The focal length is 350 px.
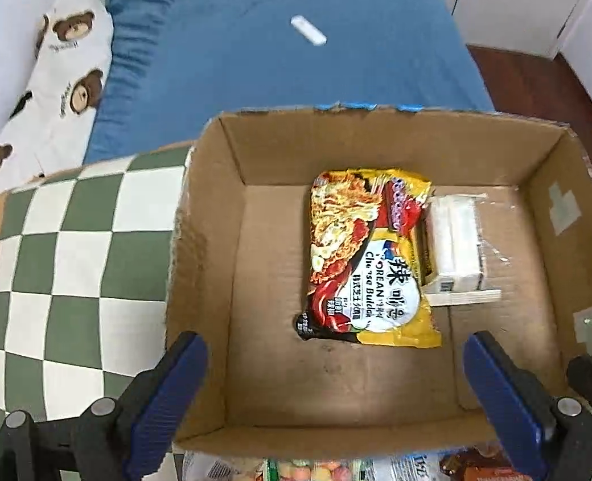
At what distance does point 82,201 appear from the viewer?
14.13 inches

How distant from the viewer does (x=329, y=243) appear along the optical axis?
290 millimetres

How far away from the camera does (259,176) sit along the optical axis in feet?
1.115

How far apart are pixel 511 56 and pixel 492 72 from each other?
11.06 inches

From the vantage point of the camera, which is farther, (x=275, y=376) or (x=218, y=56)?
(x=218, y=56)

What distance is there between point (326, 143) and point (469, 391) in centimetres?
25.3

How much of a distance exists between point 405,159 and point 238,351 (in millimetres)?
230

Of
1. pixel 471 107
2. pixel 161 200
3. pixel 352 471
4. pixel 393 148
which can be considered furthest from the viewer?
pixel 471 107

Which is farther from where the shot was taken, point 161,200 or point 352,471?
point 161,200

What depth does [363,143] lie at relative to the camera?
0.964 ft

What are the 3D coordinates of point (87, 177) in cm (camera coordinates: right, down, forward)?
(-26.0, -7.5, 37.4)

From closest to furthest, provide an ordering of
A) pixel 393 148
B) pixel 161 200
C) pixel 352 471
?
pixel 352 471 < pixel 393 148 < pixel 161 200

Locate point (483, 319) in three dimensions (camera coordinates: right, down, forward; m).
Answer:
(0.169, 0.074, 0.281)

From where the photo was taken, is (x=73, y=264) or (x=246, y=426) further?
(x=73, y=264)

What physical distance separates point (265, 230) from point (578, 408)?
0.298 metres

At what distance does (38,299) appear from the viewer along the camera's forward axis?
315 millimetres

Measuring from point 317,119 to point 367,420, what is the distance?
0.823ft

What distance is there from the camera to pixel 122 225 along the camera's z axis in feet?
1.128

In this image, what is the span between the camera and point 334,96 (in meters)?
0.842

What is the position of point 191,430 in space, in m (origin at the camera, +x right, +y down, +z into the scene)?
(-0.073, 0.126, 0.204)

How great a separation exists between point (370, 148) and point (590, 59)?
2.013 metres

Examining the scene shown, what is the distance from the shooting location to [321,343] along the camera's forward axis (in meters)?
0.290

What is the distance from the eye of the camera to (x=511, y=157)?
292 millimetres
